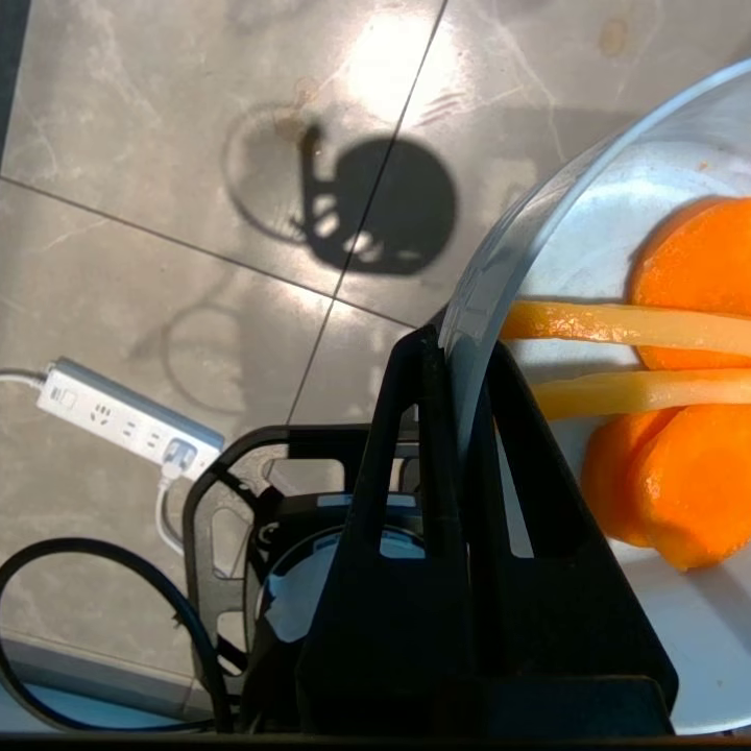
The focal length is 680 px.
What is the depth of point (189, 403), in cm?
79.8
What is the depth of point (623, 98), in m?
0.699
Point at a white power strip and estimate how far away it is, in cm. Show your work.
Location: (81, 397)
Edge pixels: (118, 445), (141, 396)
Size in pixels = √((141 - 118)² + (445 - 396)²) = 54 px
Real size ≈ 6.2 cm
Distance from the camera = focal length × real size / size in pixels = 680 × 6.2 / 54 = 78.1 cm
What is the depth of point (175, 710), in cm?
98.4
